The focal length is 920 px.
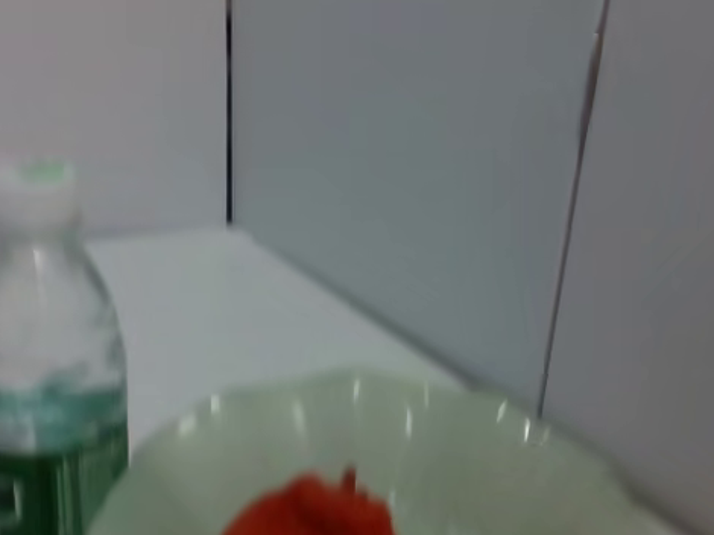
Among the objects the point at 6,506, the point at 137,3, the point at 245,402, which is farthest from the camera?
the point at 137,3

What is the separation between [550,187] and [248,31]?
35.6 centimetres

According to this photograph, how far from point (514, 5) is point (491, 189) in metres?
0.104

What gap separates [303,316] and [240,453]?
0.813 feet

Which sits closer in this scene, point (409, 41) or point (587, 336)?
point (587, 336)

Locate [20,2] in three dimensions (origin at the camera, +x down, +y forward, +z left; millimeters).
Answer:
(-200, 710, 254)

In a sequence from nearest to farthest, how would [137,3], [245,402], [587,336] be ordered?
1. [245,402]
2. [587,336]
3. [137,3]

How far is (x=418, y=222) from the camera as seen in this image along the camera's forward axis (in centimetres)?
61.3

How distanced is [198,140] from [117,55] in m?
0.099

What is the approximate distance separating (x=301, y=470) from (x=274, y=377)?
0.148m

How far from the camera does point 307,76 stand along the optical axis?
699 mm

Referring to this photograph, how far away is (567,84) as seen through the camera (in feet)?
1.604

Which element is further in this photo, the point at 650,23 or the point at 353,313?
the point at 353,313

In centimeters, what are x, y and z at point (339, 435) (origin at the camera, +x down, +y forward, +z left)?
(8.4, 45.4, 0.9)

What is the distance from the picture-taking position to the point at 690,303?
44.6 centimetres

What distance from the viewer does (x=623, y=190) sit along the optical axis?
18.46 inches

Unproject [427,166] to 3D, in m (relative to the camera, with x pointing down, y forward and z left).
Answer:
(-0.065, 0.596, -0.046)

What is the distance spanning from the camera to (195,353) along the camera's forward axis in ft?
1.993

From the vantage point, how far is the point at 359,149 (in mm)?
658

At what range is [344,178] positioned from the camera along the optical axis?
681 millimetres

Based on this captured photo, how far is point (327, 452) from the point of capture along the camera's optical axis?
449mm

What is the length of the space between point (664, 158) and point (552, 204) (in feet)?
0.255

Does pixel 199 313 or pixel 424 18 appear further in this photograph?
pixel 199 313
